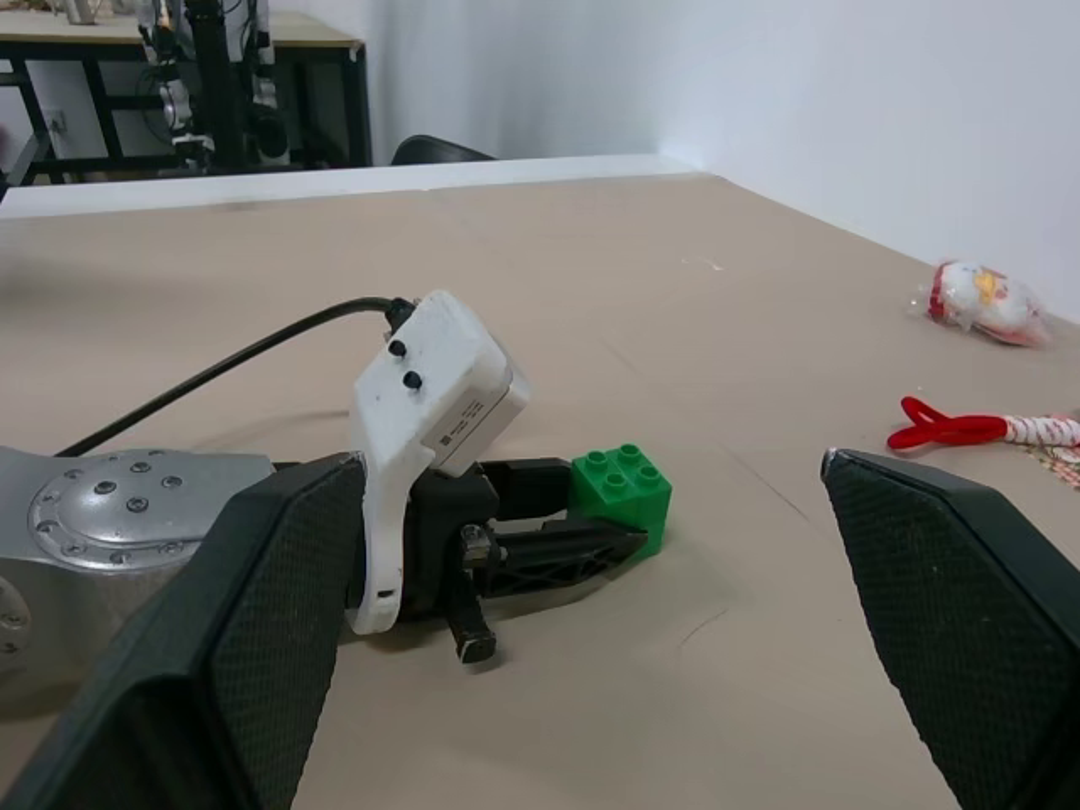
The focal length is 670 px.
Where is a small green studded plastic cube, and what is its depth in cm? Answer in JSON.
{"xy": [620, 488], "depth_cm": 25.2}
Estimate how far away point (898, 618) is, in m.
0.084
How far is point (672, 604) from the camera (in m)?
0.260
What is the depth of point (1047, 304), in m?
0.533
